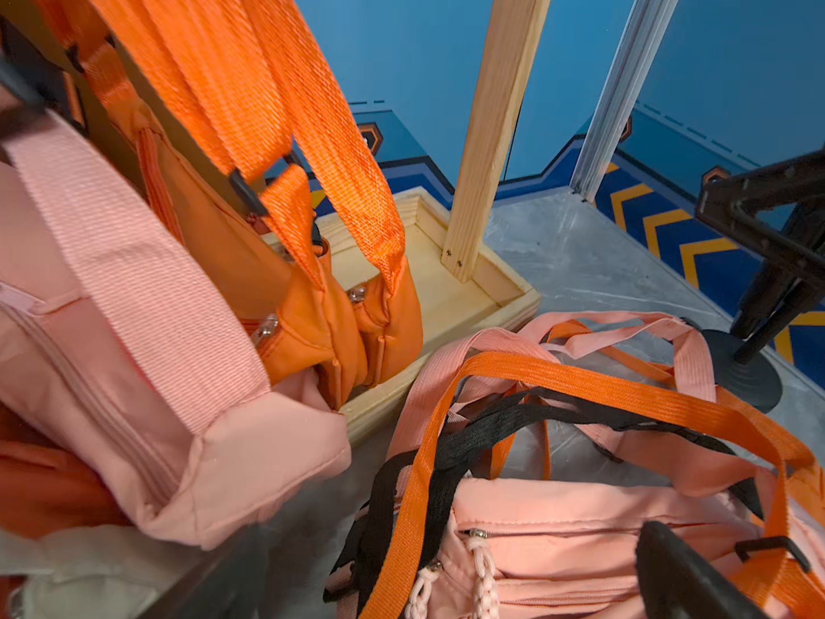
(1) Before approaching the pink bag @ (66, 252), how far must I move horizontally and vertically to be lined up?
1) left by 12.6 cm and down by 5.2 cm
2) right by 12.6 cm and up by 5.2 cm
3) left by 12.6 cm and up by 5.2 cm
4) right by 12.6 cm and down by 5.2 cm
Solution: 3
(2) How far in front of the tool tip does the pink bag @ (66, 252) sit along the gripper's pointing direction, ignoring sideways offset?
1) 2.2 cm
2) 1.3 cm
3) 3.6 cm
4) 6.0 cm
Solution: 4
